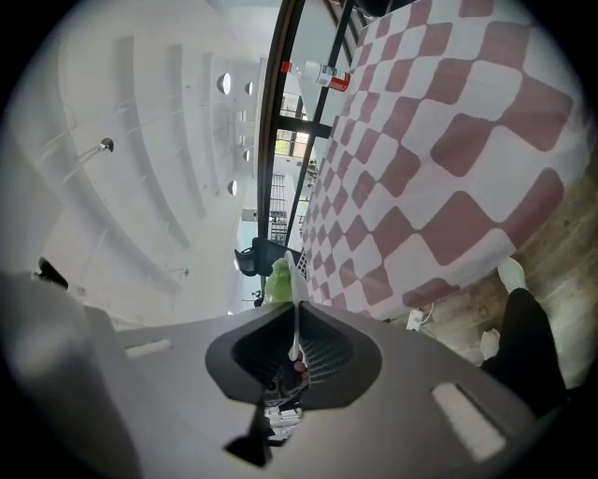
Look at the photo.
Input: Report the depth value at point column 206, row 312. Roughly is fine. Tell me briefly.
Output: About 353 cm.
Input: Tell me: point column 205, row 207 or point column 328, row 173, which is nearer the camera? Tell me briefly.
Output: Point column 328, row 173 is closer.
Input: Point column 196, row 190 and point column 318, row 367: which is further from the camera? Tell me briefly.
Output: Point column 196, row 190, by depth.
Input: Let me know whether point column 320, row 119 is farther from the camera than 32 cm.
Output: Yes
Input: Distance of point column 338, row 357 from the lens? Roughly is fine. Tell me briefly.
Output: It's roughly 6 cm from the lens.
